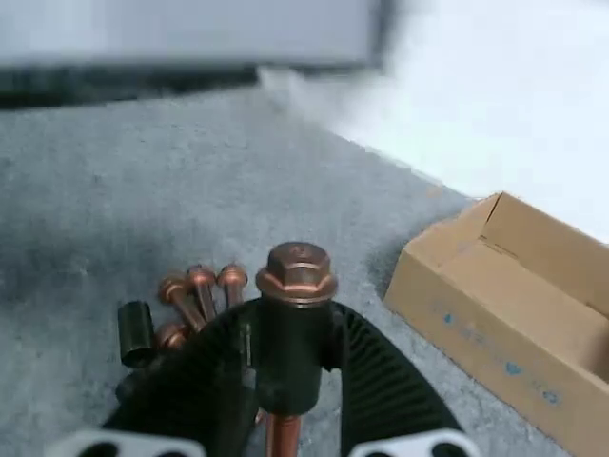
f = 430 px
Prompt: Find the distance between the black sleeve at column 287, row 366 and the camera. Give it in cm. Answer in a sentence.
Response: The black sleeve at column 287, row 366 is at a depth of 10.6 cm.

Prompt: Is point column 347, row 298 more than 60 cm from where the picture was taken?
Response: nope

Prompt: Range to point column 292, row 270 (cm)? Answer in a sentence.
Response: Relative to the camera, point column 292, row 270 sits at a depth of 9.7 cm.

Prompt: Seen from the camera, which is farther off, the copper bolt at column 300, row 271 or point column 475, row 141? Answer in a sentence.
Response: In terms of distance to the camera, between the copper bolt at column 300, row 271 and point column 475, row 141 the larger belongs to point column 475, row 141.

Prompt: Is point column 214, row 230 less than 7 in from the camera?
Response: nope

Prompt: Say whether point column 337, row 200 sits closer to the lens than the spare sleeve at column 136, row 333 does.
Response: nope

